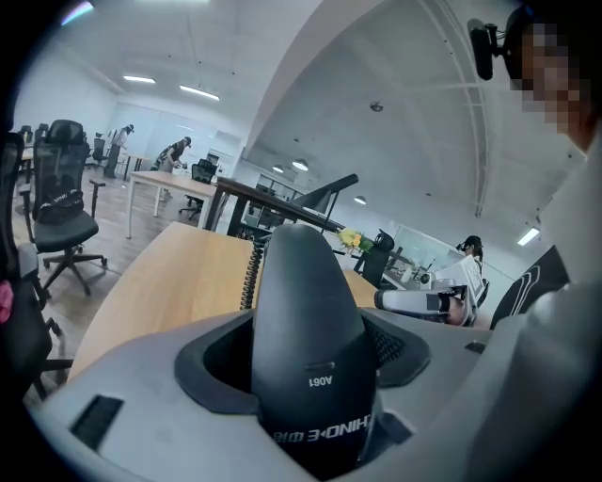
The distance between the lens and pixel <195, 208> is 2.59 metres.
The depth of the handset @ <306, 338> is 0.06 metres.
Of pixel <326, 331> and pixel <201, 258>, nearest the camera position is pixel <326, 331>.
The camera is separated from pixel <186, 183> by 1.43 metres.
Looking at pixel <403, 280> and pixel <287, 130>, the one further back is pixel <287, 130>.
The range from the camera to pixel <224, 129> is 3.43 metres.
